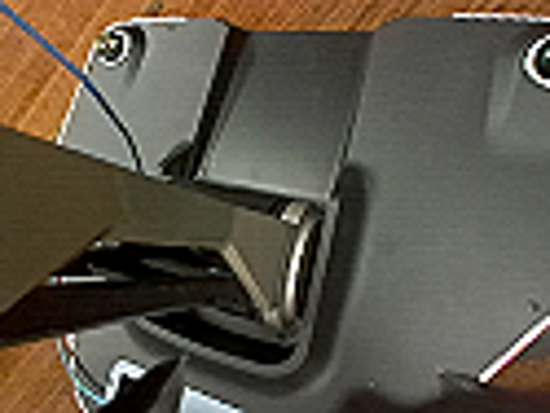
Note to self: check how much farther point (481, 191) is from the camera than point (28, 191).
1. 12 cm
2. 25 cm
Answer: 2
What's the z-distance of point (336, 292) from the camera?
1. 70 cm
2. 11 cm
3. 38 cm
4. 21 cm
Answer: 3
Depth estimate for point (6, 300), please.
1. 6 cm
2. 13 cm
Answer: 2
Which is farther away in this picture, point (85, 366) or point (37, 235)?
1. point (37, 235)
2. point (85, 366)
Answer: 2
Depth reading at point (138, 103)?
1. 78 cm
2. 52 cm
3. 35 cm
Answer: 2
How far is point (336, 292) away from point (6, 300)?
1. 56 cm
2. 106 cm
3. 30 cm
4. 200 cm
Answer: 3
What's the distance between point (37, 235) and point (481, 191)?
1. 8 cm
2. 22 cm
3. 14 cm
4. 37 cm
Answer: 4
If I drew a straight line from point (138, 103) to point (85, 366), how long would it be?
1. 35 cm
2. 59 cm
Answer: 1
